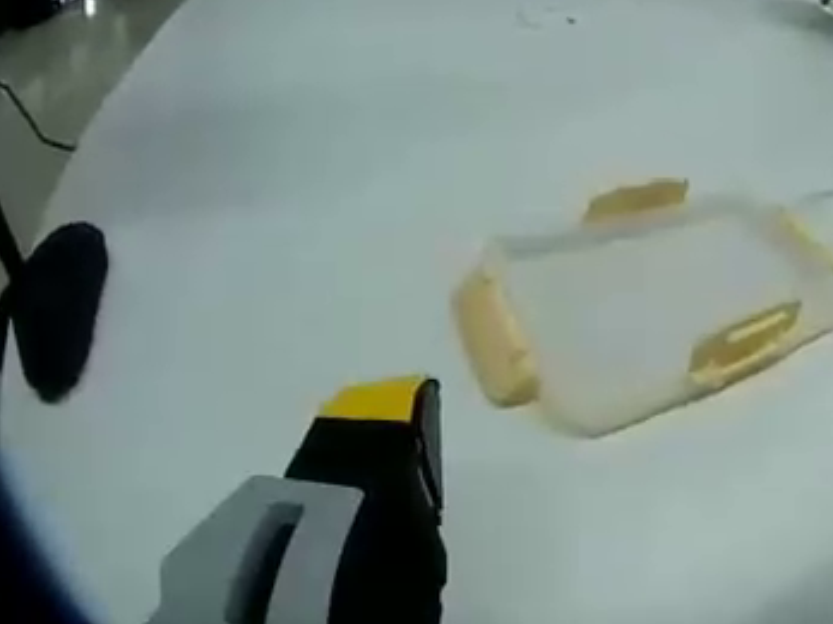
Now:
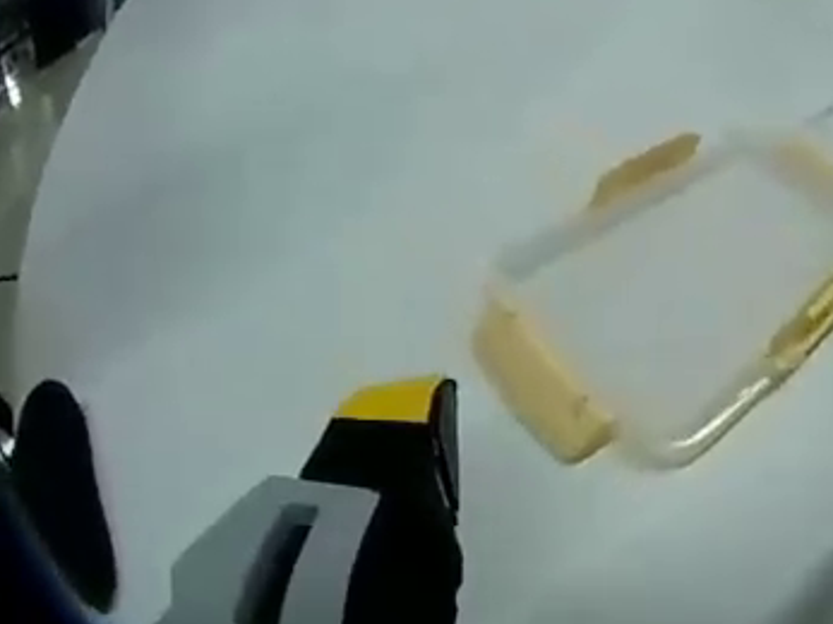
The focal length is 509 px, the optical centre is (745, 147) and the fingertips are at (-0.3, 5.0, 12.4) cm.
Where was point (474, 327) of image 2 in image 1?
[456, 285]
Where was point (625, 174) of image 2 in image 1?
[617, 199]
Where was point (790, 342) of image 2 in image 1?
[711, 361]
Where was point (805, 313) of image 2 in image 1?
[725, 336]
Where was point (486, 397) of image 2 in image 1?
[453, 342]
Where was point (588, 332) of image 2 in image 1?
[548, 313]
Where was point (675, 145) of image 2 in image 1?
[665, 185]
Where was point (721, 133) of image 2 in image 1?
[720, 191]
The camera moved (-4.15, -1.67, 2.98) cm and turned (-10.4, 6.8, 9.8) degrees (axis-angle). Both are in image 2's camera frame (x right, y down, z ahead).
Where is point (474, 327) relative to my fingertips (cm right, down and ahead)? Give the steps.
Same point in image 1: (456, 285)
Lens distortion: noticeable, but triangulation still works here
Without the rotation = (456, 285) rotated by (10.4, -6.8, -9.8) degrees = (406, 250)
Disparity in y = 250 - 327 = -77 px
Pixels from centre = 250 - 147 = 103 px
Depth = (focal length × move down - pixels from centre × move ahead) / disparity = (509 × (-1.67) - 103 × 2.98) / (-77) = (-850.03 - 306.94) / (-77) = -1156.97 / (-77) = 15.0 cm
Right of the camera ≈ -9.3 cm
Down from the camera ≈ 6.3 cm
Offset = (right, down, depth) - fingertips = (-9.3, 6.3, 15.0) - (-0.3, 5.0, 12.4) = (-9.0, 1.3, 2.6) cm
Is that point where the fingertips would close? no
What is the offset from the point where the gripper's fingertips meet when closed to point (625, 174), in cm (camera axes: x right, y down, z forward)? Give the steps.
Same point in image 1: (617, 199)
Lens distortion: small
Without the rotation = (617, 199) rotated by (10.4, -6.8, -9.8) degrees = (555, 134)
Disparity in x = 555 - 625 = -70 px
Pixels from centre = 555 - 745 = -190 px
Depth = (focal length × move right - pixels from centre × move ahead) / disparity = (509 × (-4.15) - (-190) × 2.98) / (-70) = (-2112.35 - (-566.2)) / (-70) = -1546.15 / (-70) = 22.1 cm
Right of the camera = (x - centre x) × depth / focal length = (625 - 745) × 22.1 / 509 = -5.2 cm
Down from the camera = (y - centre y) × depth / focal length = (174 - 147) × 22.1 / 509 = 1.2 cm
Offset = (right, down, depth) - fingertips = (-5.2, 1.2, 22.1) - (-0.3, 5.0, 12.4) = (-4.9, -3.8, 9.7) cm
Is that point where the fingertips would close? no
